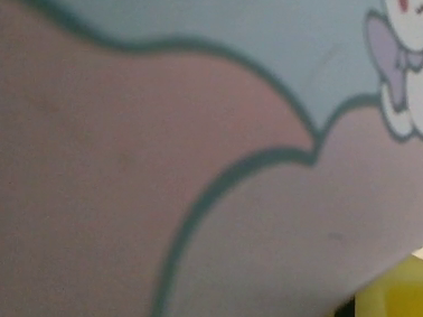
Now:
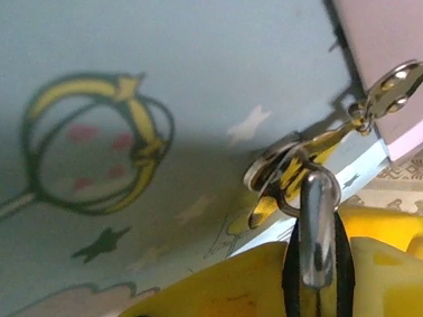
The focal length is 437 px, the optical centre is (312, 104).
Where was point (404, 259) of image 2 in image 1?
moved
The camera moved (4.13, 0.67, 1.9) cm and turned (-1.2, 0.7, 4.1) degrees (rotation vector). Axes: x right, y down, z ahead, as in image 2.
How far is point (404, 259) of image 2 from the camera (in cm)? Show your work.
Same point in image 1: it moved, so can't triangulate
Estimated depth ≈ 8.0 cm
